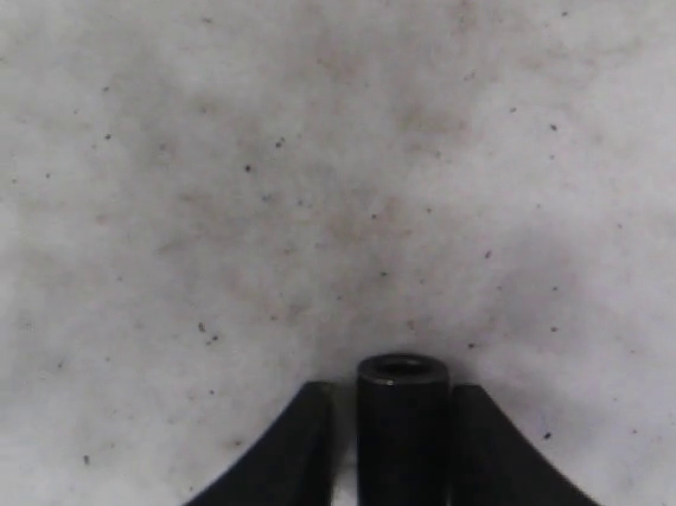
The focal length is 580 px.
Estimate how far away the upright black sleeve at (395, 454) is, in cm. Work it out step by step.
True size: about 1.7 cm
Edges: (357, 454), (447, 454)
Apparent size = 447 - 357 = 90 px
Depth = focal length * true size / apparent size = 580 * 1.7 / 90 = 11.0 cm
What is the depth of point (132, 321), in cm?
11.5
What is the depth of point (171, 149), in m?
0.110
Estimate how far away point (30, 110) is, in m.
0.107
